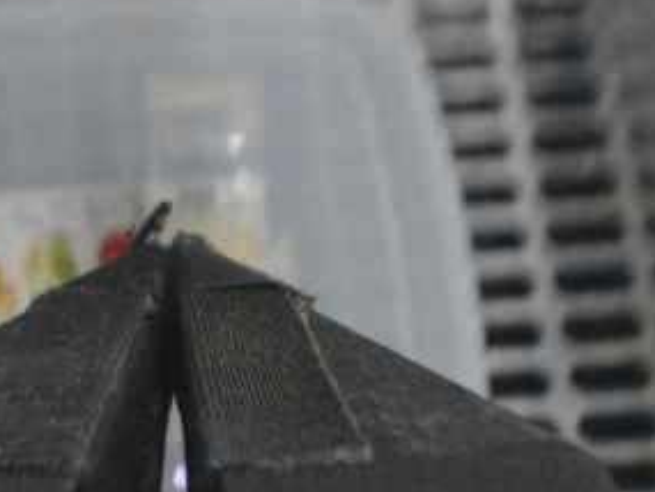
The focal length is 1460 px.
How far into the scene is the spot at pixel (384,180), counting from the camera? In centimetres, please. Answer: 34.9cm
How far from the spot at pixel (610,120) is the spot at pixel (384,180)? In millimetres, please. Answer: 124mm
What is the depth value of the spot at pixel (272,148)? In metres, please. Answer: 0.348m
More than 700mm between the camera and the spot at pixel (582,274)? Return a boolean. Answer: false
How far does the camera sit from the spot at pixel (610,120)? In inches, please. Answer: 17.6in
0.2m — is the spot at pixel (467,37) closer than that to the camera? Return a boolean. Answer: false
